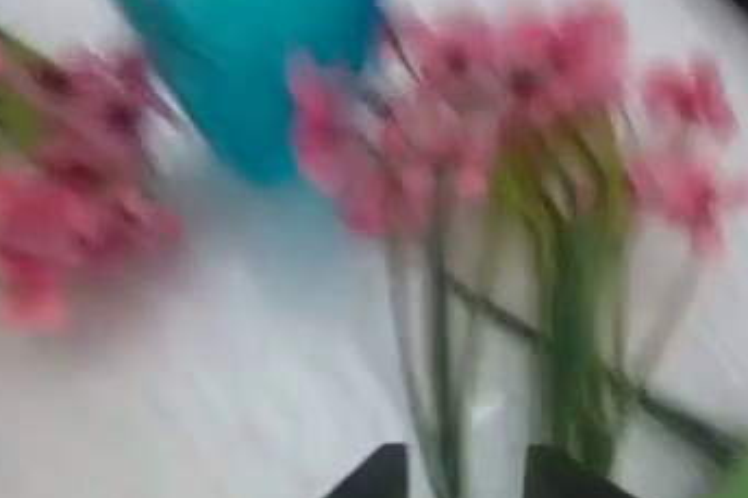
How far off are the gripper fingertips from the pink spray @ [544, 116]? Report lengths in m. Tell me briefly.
From the end effector fingertips to the pink spray @ [544, 116] it is 0.142 m.
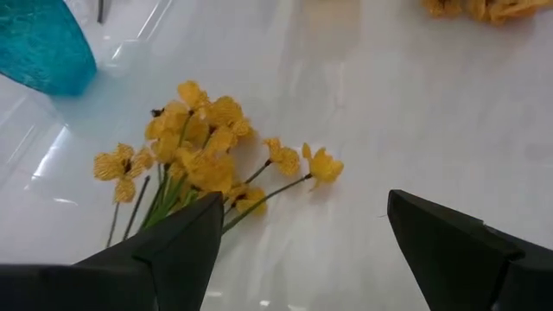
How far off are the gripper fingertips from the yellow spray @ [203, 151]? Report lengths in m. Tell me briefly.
From the end effector fingertips to the yellow spray @ [203, 151] it is 0.074 m.
